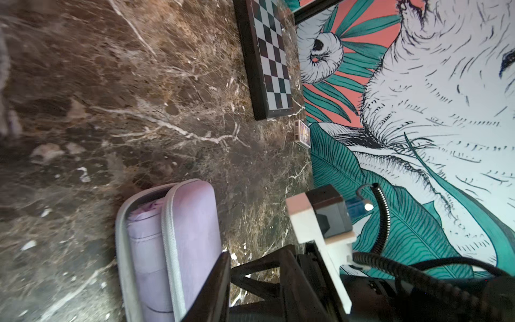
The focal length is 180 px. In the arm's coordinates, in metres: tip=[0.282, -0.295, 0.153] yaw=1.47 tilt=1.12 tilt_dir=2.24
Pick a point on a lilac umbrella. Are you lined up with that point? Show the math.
Lilac umbrella: at (144, 245)
Spot straight below the gripper: (154, 236)
Error right in the picture ≈ -0.003 m
Error up in the picture ≈ -0.006 m
Picture right, in the arm's axes = (cos(yaw), sin(yaw)) = (cos(1.47), sin(1.47)) = (0.101, 0.995)
Picture up, in the arm's axes = (-sin(yaw), cos(yaw)) = (-0.995, 0.101)
Move = error right × picture right + error up × picture up = -0.003 × (0.101, 0.995) + (-0.006) × (-0.995, 0.101) = (0.006, -0.004) m
Target = tip + move = (0.282, -0.295) + (0.006, -0.004) = (0.288, -0.299) m
Distance to move = √(0.006² + (-0.004)²) = 0.007 m
Lined up (within 0.02 m)? 0.007 < 0.02, so yes
